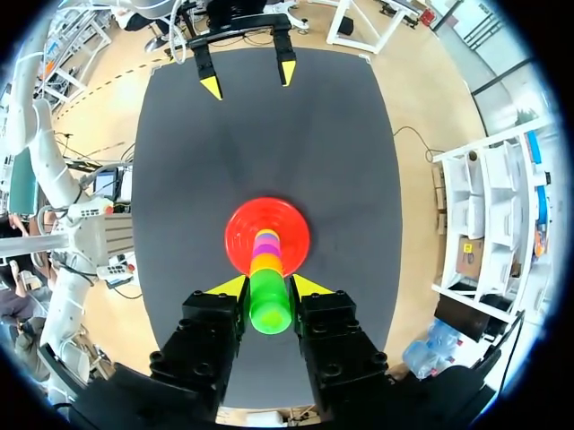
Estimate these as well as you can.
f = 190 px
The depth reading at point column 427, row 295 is 1.14 metres.
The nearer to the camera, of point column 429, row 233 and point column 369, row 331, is point column 369, row 331.
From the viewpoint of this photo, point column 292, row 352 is 0.39 metres away.
